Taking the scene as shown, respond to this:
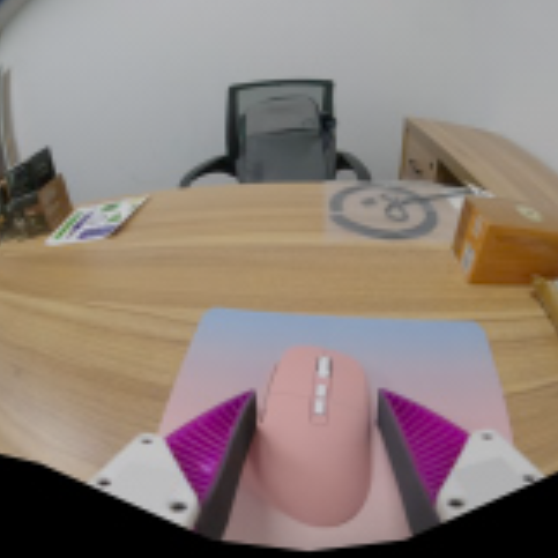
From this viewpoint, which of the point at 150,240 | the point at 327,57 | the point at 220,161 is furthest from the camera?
the point at 327,57

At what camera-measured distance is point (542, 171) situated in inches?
23.42

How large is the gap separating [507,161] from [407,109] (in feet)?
2.96

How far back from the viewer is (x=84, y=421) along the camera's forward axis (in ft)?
0.64

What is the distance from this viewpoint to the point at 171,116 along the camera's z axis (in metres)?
1.47

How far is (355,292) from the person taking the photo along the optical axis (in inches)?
11.35

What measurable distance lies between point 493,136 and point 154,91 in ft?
5.66

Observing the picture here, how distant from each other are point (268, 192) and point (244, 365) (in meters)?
0.33

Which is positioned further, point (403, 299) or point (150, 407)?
point (403, 299)

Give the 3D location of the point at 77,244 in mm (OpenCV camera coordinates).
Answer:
(-342, -56, 425)

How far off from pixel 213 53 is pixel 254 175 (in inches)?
35.44

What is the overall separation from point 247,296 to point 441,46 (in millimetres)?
1676

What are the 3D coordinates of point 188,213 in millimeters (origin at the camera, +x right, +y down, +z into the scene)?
(-141, -101, 450)

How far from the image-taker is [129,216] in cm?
46.6

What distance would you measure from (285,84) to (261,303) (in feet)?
3.52

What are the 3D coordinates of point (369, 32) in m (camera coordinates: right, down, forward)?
(0.410, -1.233, 1.081)

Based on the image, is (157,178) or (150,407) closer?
(150,407)

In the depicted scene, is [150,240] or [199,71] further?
[199,71]

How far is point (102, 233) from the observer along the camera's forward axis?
1.429 ft

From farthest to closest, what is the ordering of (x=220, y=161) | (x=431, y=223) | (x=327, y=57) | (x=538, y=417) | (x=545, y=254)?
(x=327, y=57) → (x=220, y=161) → (x=431, y=223) → (x=545, y=254) → (x=538, y=417)

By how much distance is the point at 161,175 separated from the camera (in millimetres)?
1724

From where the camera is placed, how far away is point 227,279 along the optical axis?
322mm

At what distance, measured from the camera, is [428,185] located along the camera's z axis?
447 millimetres
